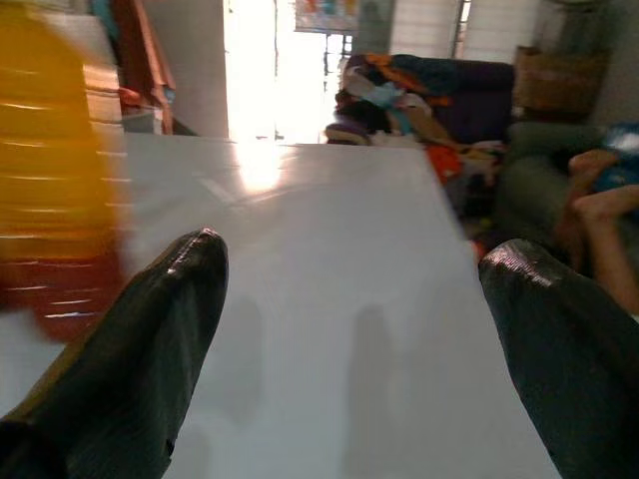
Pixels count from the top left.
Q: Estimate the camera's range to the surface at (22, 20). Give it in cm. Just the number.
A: 17.1
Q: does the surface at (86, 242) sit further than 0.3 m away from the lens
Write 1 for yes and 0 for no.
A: 0
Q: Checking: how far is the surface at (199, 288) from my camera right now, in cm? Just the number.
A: 8.1
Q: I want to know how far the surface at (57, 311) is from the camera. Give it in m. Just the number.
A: 0.227
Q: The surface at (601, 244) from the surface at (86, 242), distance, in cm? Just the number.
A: 120.4
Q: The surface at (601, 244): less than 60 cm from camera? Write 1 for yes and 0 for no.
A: 0
